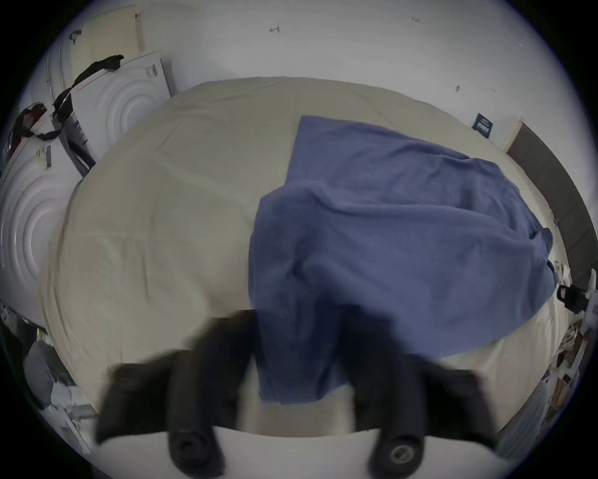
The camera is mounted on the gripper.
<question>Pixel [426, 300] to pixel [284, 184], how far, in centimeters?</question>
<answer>17.3</answer>
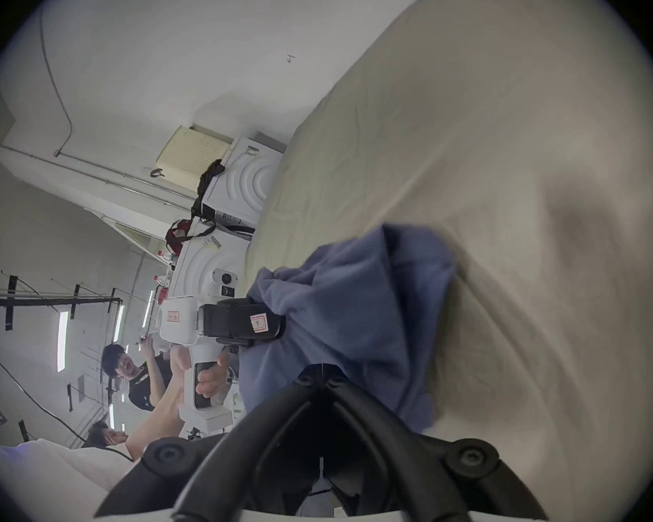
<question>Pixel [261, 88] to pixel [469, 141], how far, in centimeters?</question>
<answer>131.3</answer>
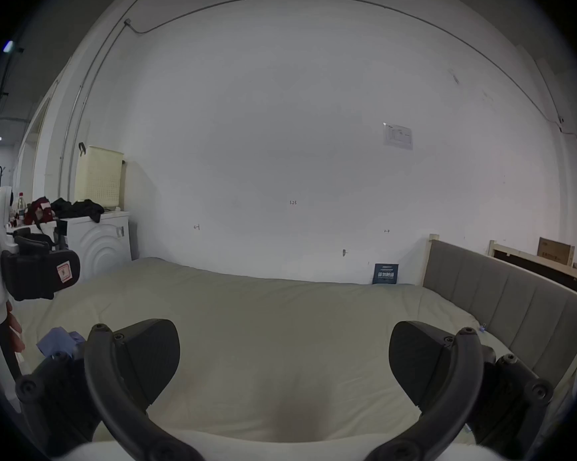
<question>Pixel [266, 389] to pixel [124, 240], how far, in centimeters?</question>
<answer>138.0</answer>
